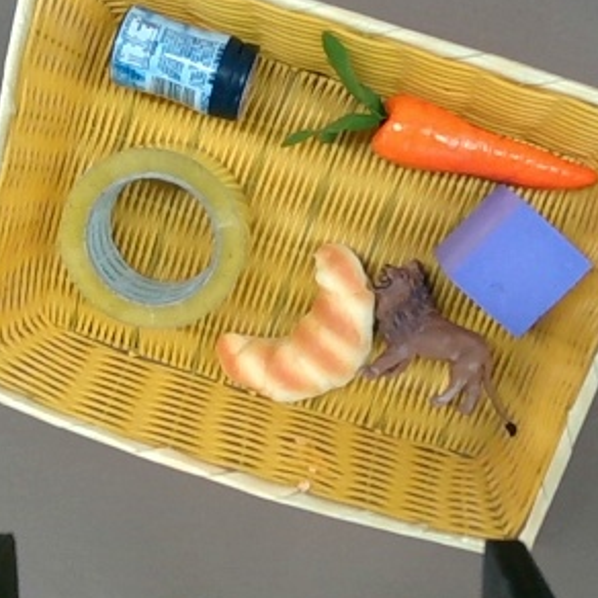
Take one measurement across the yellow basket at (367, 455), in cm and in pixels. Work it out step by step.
Physical size ≈ 28.9 cm
Endpoints: (233, 485), (377, 24)
Apparent size = √((377 − 233)² + (485 − 24)²) = 483 px
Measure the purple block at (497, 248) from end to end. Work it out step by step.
Physical size ≈ 7.5 cm
Endpoints: (467, 218), (554, 304)
Apparent size = √((554 − 467)² + (304 − 218)²) = 122 px
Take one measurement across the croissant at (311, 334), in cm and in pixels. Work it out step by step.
Physical size ≈ 10.2 cm
Endpoints: (252, 387), (369, 285)
Apparent size = √((369 − 252)² + (387 − 285)²) = 155 px
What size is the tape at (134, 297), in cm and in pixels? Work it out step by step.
Physical size ≈ 11.2 cm
Endpoints: (60, 237), (246, 237)
Apparent size = 246 − 60 = 186 px
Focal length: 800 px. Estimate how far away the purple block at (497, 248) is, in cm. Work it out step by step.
Distance from the camera = focal length × physical size ÷ apparent size = 800 × 7.5 ÷ 122 = 49.2 cm
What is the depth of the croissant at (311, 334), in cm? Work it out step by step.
Distance from the camera = focal length × physical size ÷ apparent size = 800 × 10.2 ÷ 155 = 52.6 cm
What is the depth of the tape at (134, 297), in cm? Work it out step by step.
Distance from the camera = focal length × physical size ÷ apparent size = 800 × 11.2 ÷ 186 = 48.2 cm
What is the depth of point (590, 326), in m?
0.479
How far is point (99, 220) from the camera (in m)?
0.495
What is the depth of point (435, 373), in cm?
53.7
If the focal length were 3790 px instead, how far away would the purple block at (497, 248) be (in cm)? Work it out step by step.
Distance from the camera = focal length × physical size ÷ apparent size = 3790 × 7.5 ÷ 122 = 233.0 cm
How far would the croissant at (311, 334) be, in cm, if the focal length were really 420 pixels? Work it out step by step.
Distance from the camera = focal length × physical size ÷ apparent size = 420 × 10.2 ÷ 155 = 27.6 cm
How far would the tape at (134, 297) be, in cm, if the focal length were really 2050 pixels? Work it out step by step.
Distance from the camera = focal length × physical size ÷ apparent size = 2050 × 11.2 ÷ 186 = 123.4 cm
